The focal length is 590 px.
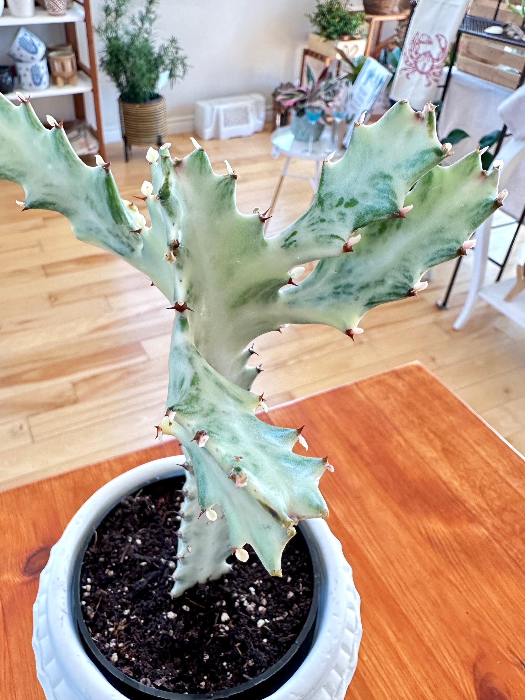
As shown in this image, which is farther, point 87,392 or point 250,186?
point 250,186

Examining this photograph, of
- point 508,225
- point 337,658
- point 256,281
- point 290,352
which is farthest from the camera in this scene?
point 508,225

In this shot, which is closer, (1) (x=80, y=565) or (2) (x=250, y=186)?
(1) (x=80, y=565)

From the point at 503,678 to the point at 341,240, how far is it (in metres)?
0.50

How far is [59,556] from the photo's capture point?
0.52m

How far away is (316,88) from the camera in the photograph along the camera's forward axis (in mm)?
2208

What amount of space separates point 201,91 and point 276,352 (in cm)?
217

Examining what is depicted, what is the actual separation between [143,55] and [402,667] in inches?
109

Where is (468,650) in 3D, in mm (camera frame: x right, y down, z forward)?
(213, 310, 607)

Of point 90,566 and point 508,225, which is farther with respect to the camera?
point 508,225

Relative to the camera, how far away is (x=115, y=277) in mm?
2127

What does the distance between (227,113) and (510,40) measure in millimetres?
1982

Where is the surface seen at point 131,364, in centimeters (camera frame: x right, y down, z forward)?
(-40, 4, 176)

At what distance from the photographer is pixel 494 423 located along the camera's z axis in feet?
5.44

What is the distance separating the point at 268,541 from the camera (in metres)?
0.28

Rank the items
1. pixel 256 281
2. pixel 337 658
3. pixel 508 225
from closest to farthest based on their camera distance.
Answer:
pixel 256 281 → pixel 337 658 → pixel 508 225

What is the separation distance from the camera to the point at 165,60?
9.95 feet

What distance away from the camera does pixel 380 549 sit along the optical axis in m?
0.69

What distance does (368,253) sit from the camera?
40cm

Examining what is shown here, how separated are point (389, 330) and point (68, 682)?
65.6 inches

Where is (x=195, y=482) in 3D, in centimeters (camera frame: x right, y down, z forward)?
(-5, 11, 47)

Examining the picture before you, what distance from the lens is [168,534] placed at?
61 cm

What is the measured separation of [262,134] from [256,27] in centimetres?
58
